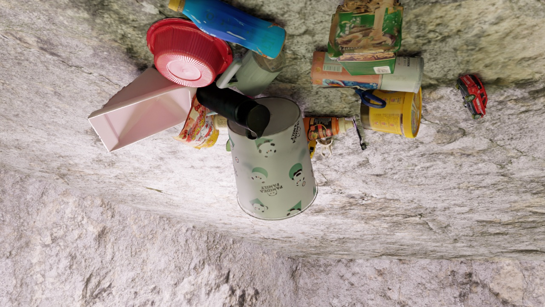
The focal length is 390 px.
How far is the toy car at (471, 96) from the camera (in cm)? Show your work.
Edges: (464, 75), (482, 117)
True size ≈ 9.7 cm
Size in the image = √((482 - 464)² + (117 - 75)²) = 46 px
Distance from the camera = focal length · true size / size in the image = 390 · 9.7 / 46 = 82.2 cm
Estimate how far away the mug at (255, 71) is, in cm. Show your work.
Edges: (216, 85), (284, 52)
True size ≈ 15.7 cm
Size in the image = √((284 - 216)² + (85 - 52)²) = 76 px
Distance from the camera = focal length · true size / size in the image = 390 · 15.7 / 76 = 80.6 cm
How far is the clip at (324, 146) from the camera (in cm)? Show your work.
Edges: (324, 137), (324, 156)
True size ≈ 5.9 cm
Size in the image = 156 - 137 = 19 px
Distance from the camera = focal length · true size / size in the image = 390 · 5.9 / 19 = 121.1 cm
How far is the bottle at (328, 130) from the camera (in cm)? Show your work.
Edges: (305, 131), (352, 121)
True size ≈ 13.2 cm
Size in the image = √((352 - 305)² + (131 - 121)²) = 48 px
Distance from the camera = focal length · true size / size in the image = 390 · 13.2 / 48 = 107.2 cm
